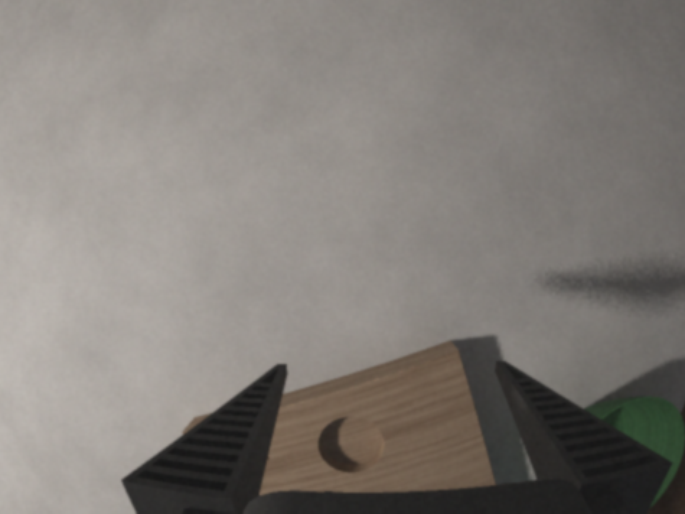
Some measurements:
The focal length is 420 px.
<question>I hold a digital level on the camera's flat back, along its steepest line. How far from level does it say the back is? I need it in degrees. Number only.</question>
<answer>4</answer>
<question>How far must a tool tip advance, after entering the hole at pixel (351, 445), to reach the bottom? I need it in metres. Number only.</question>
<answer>0.01</answer>
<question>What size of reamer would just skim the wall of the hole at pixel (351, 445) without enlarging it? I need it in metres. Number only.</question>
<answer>0.04</answer>
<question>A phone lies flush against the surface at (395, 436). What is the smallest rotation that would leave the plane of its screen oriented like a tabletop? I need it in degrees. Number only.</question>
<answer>0</answer>
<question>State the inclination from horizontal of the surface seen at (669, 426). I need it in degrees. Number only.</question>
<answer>68</answer>
